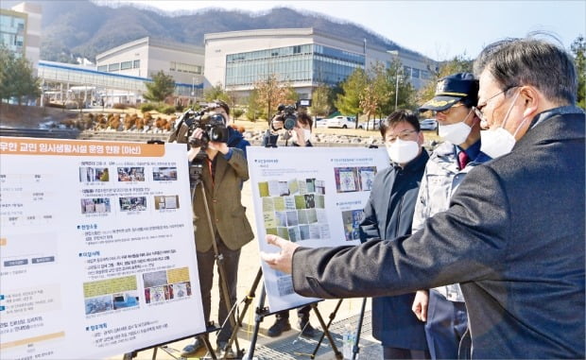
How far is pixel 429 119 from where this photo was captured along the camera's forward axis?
367 centimetres

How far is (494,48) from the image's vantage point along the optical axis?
66.2 inches

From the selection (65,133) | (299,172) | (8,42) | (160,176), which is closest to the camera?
(160,176)

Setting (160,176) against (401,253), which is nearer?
(401,253)

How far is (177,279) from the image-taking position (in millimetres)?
2650

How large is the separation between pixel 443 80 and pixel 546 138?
168 centimetres

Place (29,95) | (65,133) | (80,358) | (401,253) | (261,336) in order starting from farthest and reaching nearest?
(29,95) → (65,133) → (261,336) → (80,358) → (401,253)

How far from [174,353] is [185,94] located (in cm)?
7800

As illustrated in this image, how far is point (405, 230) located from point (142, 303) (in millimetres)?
1594

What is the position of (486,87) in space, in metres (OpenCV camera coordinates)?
(0.62, -0.30, 1.51)

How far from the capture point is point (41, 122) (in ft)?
144

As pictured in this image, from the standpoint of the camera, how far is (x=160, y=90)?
51094 mm

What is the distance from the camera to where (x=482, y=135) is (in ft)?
5.90

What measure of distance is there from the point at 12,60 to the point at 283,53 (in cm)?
3472

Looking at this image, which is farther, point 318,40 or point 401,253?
point 318,40

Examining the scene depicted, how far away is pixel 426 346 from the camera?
2.81 m

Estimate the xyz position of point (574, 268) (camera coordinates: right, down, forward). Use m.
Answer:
(0.72, 0.23, 1.19)

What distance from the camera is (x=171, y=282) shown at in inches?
103

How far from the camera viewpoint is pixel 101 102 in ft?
218

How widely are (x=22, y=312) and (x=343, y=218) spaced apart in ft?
7.16

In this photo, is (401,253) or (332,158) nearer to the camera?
(401,253)

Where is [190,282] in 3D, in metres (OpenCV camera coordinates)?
(-0.60, 0.59, 2.71)

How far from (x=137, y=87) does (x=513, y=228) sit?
7370cm
